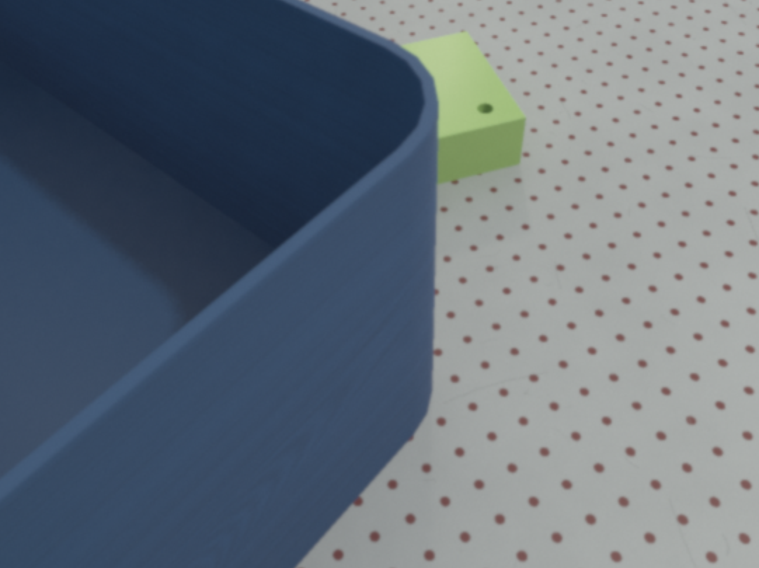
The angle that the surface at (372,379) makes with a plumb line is 0 deg.
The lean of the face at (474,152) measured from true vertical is 0 deg.
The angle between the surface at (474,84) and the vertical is 90 deg.
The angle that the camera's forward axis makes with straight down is 38 deg.
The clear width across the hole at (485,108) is 0.7 centimeters.
